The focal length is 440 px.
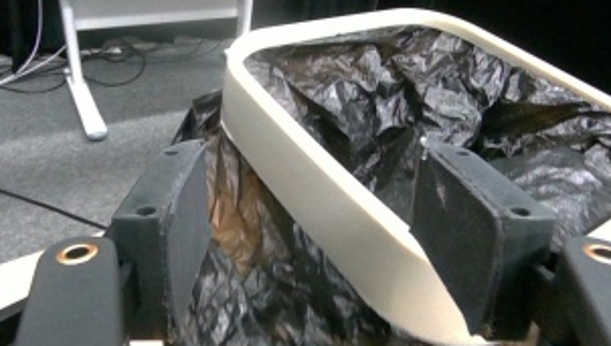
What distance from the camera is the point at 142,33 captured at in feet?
6.637

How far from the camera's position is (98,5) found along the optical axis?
156.9cm

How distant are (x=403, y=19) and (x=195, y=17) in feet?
5.749

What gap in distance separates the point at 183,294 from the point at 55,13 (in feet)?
6.429

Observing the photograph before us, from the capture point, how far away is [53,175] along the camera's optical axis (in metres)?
1.330

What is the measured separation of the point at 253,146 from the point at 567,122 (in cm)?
16.2

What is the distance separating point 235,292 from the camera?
6.93 inches

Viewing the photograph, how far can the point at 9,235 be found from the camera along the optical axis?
1.137m

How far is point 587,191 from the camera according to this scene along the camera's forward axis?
18.4cm

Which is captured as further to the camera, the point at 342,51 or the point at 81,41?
the point at 81,41

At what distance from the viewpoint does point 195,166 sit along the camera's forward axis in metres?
0.090

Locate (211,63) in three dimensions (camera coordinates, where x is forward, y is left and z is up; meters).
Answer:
(2.048, 0.452, 0.523)

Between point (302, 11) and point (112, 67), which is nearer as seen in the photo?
point (112, 67)

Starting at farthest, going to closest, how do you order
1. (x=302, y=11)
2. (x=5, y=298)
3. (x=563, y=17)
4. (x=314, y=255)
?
1. (x=302, y=11)
2. (x=563, y=17)
3. (x=5, y=298)
4. (x=314, y=255)

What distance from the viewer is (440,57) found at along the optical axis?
266mm

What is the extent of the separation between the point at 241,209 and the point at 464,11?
1.401 meters

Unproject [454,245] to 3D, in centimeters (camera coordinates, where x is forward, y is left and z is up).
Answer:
(8.9, -2.9, -1.4)

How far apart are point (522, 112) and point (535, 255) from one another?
7.60 inches

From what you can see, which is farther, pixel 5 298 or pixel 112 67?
pixel 112 67

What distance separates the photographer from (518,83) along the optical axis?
25.2 cm

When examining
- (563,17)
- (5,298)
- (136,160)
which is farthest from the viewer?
(136,160)

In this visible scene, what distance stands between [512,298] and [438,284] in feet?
0.156

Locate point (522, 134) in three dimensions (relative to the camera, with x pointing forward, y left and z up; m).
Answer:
(0.247, -0.117, 0.021)
